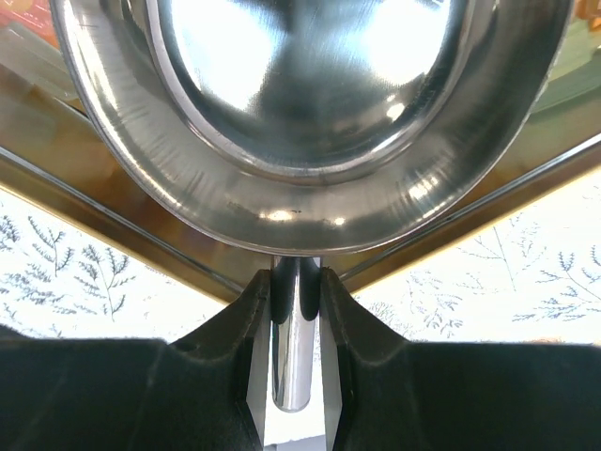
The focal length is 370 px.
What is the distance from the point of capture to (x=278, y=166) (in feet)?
0.392

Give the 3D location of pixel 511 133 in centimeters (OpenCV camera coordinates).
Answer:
(5.9, -2.7, 10.3)

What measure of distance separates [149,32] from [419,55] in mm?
77

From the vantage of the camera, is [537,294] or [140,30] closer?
[140,30]

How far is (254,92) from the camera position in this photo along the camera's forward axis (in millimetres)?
112

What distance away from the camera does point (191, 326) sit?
0.269 metres

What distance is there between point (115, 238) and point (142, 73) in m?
0.057

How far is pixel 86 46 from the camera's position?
93 millimetres

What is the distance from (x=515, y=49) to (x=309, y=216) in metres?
0.073

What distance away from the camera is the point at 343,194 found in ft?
0.386

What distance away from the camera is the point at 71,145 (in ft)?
0.454

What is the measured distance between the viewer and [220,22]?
0.339 feet

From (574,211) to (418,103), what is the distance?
148 millimetres

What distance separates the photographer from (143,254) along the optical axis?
0.134m

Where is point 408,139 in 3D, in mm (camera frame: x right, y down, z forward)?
(33, -28, 115)

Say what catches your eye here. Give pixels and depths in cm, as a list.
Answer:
- gold tin (84, 202): 12.9 cm
- polished steel scoop (310, 94): 11.3 cm

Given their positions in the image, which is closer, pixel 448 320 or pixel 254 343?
pixel 254 343

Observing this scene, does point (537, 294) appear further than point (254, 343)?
Yes
